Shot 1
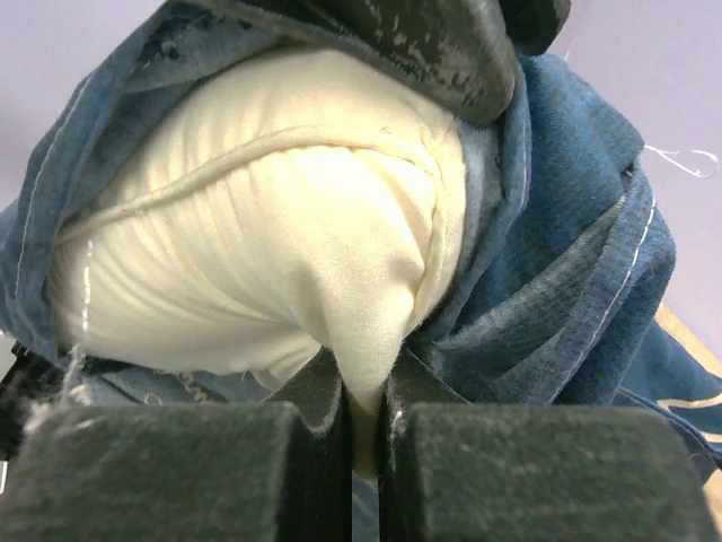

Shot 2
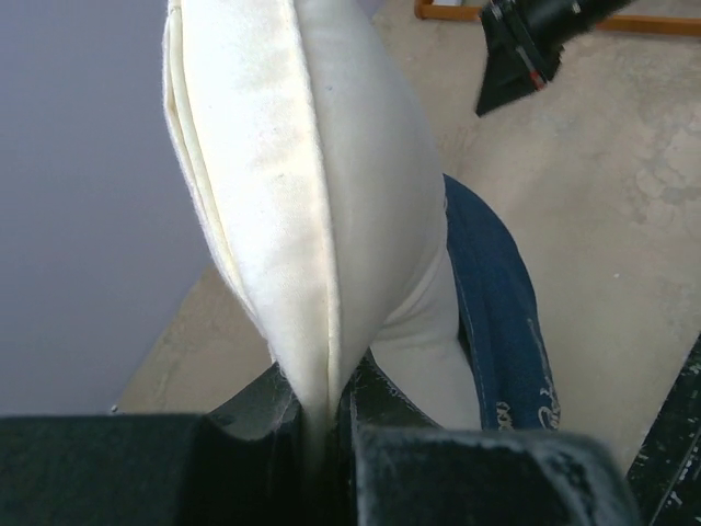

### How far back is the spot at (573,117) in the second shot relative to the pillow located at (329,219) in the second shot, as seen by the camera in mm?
519

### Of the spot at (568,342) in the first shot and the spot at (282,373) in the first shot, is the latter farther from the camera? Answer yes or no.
yes

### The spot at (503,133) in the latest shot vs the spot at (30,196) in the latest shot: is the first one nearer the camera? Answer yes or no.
no

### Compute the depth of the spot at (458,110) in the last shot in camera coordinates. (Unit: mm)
691

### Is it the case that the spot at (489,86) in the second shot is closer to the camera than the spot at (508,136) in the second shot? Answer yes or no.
yes

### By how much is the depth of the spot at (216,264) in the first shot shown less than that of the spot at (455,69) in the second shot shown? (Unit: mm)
616

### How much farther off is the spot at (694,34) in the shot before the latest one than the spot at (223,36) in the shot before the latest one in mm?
430

